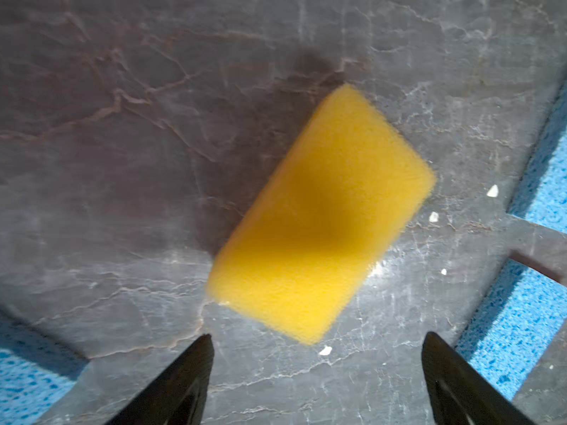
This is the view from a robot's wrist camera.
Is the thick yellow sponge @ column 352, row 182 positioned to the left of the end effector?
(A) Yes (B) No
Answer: (B)
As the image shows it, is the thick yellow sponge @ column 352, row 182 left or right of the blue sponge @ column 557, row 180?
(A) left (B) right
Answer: (A)
